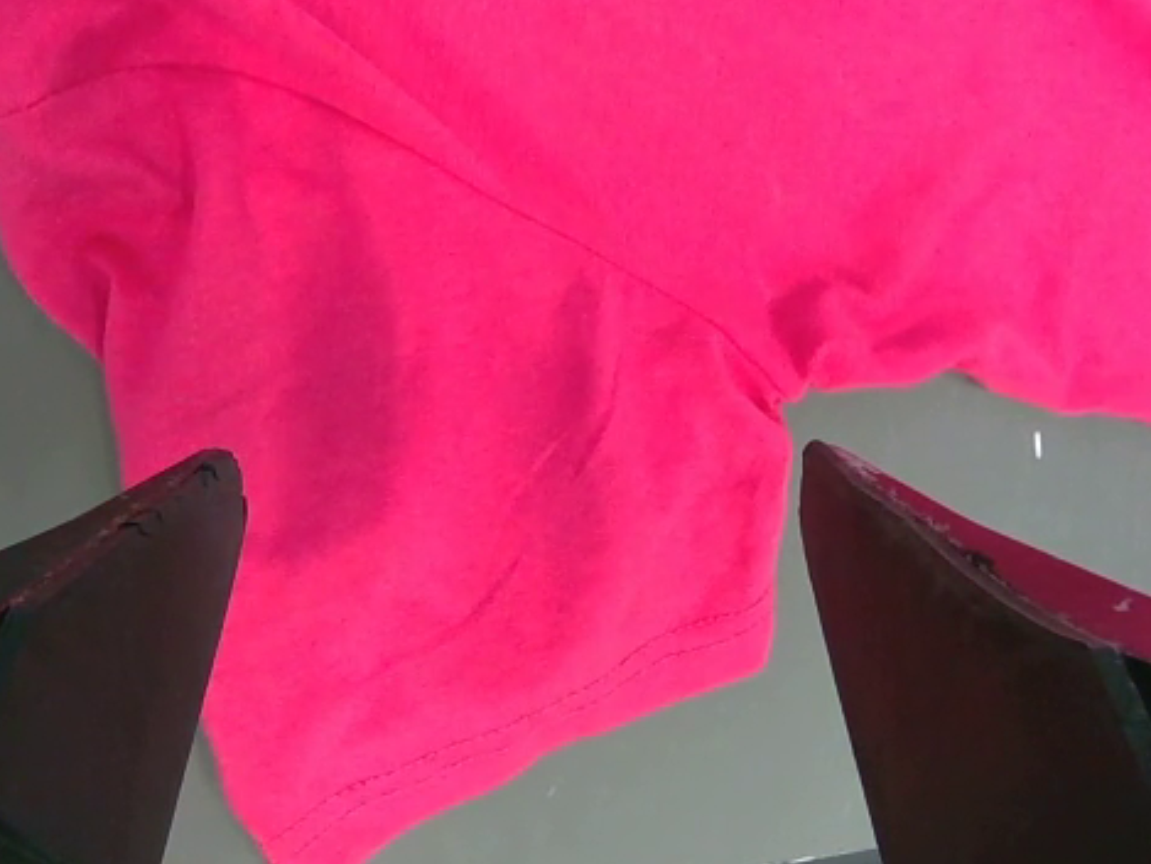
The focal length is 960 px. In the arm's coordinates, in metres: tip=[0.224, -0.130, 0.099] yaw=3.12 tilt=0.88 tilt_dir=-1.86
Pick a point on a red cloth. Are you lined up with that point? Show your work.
Red cloth: pixel (479, 123)
Spot straight below the gripper: (414, 416)
Gap right in the image ≈ 0.017 m
Gap up in the image ≈ 0.069 m
Image right, in the arm's axes = (cos(yaw), sin(yaw)) = (cos(3.12), sin(3.12)) = (-1.000, 0.022)
Image up, in the arm's axes = (-sin(yaw), cos(yaw)) = (-0.022, -1.000)
Move = gap right · image right + gap up · image up = 0.017 · (-1.000, 0.022) + 0.069 · (-0.022, -1.000) = (-0.019, -0.069) m
Goal = tip + move = (0.224, -0.130) + (-0.019, -0.069) = (0.205, -0.199) m
Length of the move = √((-0.019)² + (-0.069)²) = 0.072 m
Lined up (within 0.02 m)? 0.072 ≥ 0.02, so no
